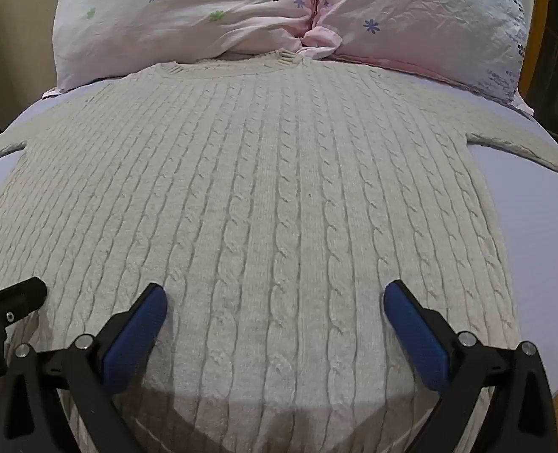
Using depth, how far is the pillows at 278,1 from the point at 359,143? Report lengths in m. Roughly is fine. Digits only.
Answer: 0.32
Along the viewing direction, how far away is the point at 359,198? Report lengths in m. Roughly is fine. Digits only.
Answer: 0.15
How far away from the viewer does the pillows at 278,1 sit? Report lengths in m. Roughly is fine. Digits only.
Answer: 0.30
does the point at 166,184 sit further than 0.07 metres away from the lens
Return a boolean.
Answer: true
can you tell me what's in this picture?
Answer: a cream cable-knit sweater is laid out flat on a bed with pale floral pillows behind it, and black gripper fingers with blue pads show at the bottom.
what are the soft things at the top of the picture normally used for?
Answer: resting your head on
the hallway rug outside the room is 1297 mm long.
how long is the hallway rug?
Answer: 1297 mm
